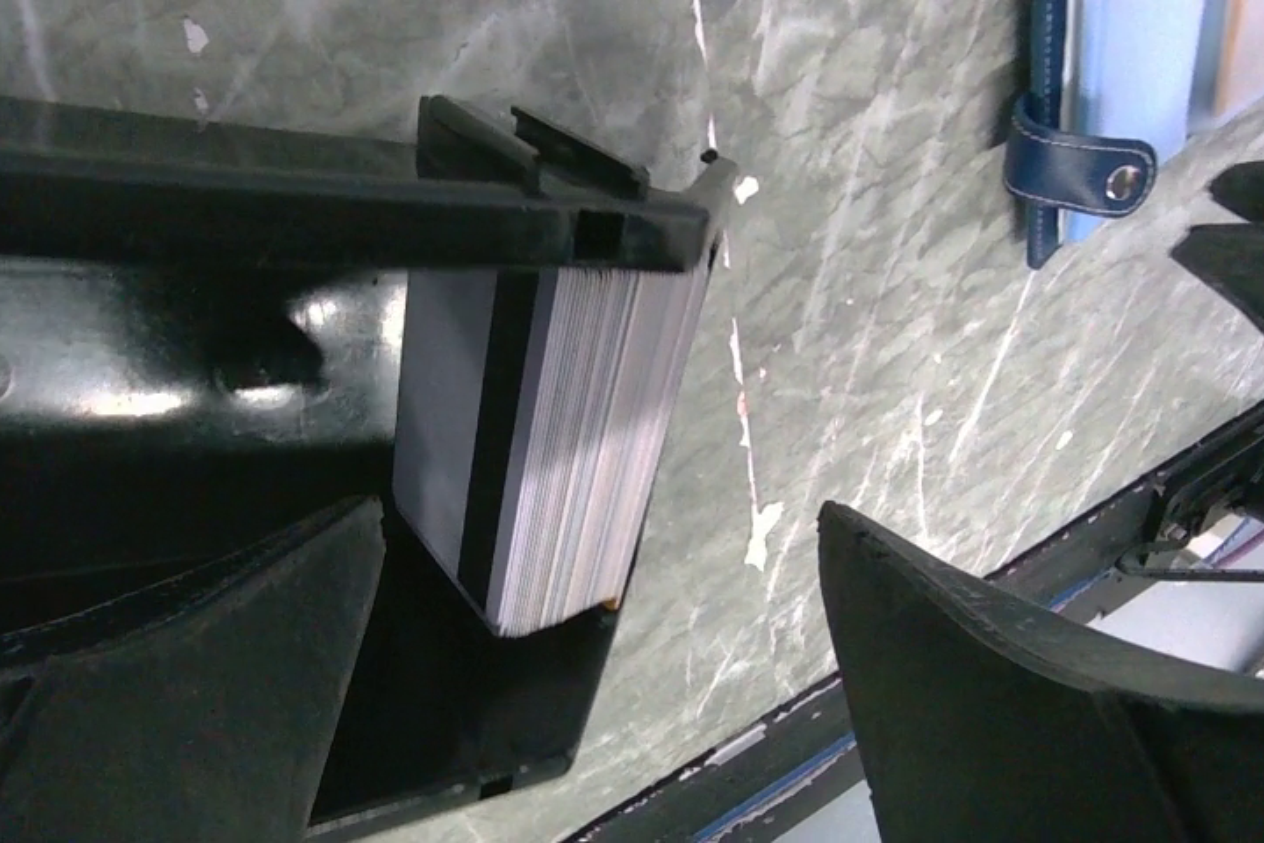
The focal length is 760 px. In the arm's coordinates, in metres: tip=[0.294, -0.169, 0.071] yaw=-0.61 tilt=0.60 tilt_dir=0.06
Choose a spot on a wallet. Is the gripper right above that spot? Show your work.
Wallet: at (1143, 69)
Where the gripper would land: (587, 502)
Error right in the image ≈ 0.201 m
Error up in the image ≈ 0.071 m
Image right, in the arm's axes = (cos(yaw), sin(yaw)) = (cos(-0.61), sin(-0.61)) = (0.820, -0.573)
Image up, in the arm's axes = (-sin(yaw), cos(yaw)) = (0.573, 0.820)
Move = error right · image right + error up · image up = 0.201 · (0.820, -0.573) + 0.071 · (0.573, 0.820) = (0.206, -0.057) m
New position = tip + move = (0.294, -0.169) + (0.206, -0.057) = (0.500, -0.226) m
Length of the move = √(0.206² + (-0.057)²) = 0.214 m
Lined up (within 0.02 m)? 0.214 ≥ 0.02, so no
